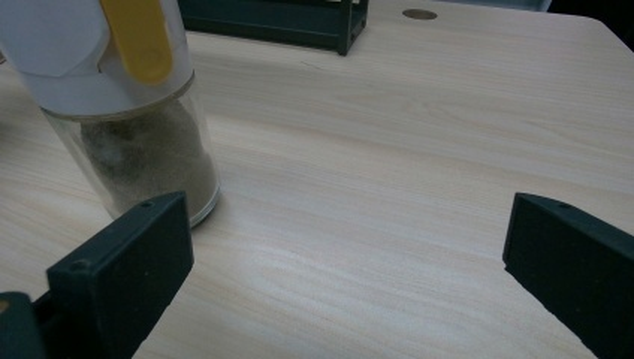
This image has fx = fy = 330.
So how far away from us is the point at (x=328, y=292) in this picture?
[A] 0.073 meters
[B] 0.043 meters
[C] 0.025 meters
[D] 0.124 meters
[D] 0.124 meters

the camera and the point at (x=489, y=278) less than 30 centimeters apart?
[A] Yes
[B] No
[A] Yes

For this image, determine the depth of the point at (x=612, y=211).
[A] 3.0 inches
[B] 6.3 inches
[B] 6.3 inches

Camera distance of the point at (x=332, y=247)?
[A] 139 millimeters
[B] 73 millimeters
[A] 139 millimeters

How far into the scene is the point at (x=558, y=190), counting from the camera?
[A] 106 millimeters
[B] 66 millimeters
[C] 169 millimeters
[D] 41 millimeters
[C] 169 millimeters

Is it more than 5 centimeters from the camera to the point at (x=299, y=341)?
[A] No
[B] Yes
[B] Yes

